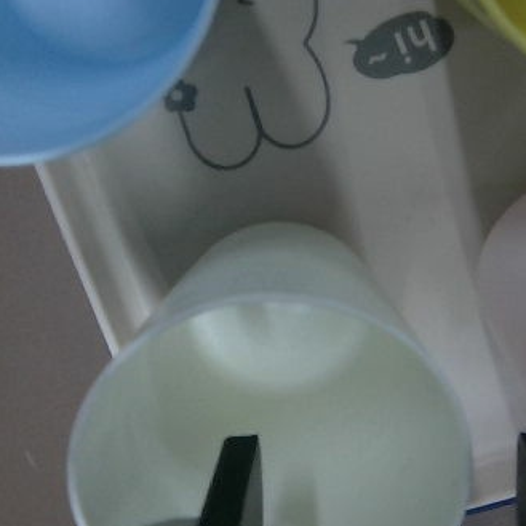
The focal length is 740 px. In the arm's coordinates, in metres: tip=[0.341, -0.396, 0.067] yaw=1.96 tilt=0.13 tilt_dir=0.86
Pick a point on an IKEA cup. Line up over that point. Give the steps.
IKEA cup: pixel (278, 344)
Where the gripper would land: (366, 377)
Gap right in the image ≈ -0.024 m
Gap up in the image ≈ 0.002 m
Image right, in the arm's axes = (cos(yaw), sin(yaw)) = (cos(1.96), sin(1.96)) = (-0.379, 0.925)
Image up, in the arm's axes = (-sin(yaw), cos(yaw)) = (-0.925, -0.379)
Move = gap right · image right + gap up · image up = -0.024 · (-0.379, 0.925) + 0.002 · (-0.925, -0.379) = (0.007, -0.023) m
Target = tip + move = (0.341, -0.396) + (0.007, -0.023) = (0.348, -0.419) m
Length of the move = √(0.007² + (-0.023)²) = 0.024 m
Lined up to begin with (within 0.02 m)? 0.024 ≥ 0.02, so no
